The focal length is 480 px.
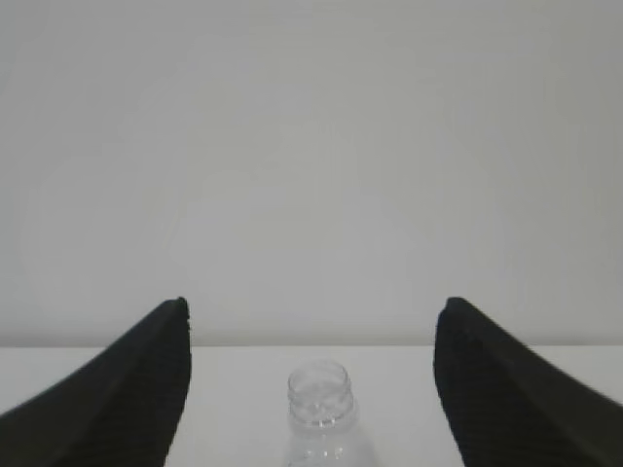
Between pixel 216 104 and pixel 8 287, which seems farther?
pixel 8 287

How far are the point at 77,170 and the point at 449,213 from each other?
0.385 m

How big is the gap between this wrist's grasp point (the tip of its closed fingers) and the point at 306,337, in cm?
43.8

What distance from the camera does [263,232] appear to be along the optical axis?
0.504 m

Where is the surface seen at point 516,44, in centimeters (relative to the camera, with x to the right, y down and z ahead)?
(17.2, -14.6, 41.0)

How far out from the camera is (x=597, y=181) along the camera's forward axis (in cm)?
43.8

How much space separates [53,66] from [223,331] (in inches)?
13.01

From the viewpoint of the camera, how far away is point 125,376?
0.083m

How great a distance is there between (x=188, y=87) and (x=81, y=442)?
0.430 m

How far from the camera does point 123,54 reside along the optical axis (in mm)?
456

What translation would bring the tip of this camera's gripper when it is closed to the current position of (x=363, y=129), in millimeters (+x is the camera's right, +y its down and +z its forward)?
(48, -107, 330)

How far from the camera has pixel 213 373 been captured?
0.502 m

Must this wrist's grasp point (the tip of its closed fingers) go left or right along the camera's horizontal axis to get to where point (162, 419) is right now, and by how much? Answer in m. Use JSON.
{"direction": "left", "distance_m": 0.031}

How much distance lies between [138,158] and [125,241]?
102mm

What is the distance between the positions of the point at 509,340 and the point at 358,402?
14.55 inches

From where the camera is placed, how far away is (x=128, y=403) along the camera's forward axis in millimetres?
85

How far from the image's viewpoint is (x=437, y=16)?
0.410m

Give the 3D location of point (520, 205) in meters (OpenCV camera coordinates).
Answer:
(0.196, -0.010, 0.455)

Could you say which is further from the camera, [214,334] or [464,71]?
[214,334]

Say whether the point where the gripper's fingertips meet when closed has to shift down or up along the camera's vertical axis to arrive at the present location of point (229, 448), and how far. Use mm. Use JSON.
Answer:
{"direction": "down", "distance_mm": 170}

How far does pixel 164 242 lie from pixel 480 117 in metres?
0.348

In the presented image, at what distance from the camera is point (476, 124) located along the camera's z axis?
435 mm

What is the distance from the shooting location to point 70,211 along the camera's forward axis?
1.722ft

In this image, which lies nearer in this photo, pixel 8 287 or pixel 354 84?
pixel 354 84

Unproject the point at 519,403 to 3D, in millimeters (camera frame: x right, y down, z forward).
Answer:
(33, 30, 77)
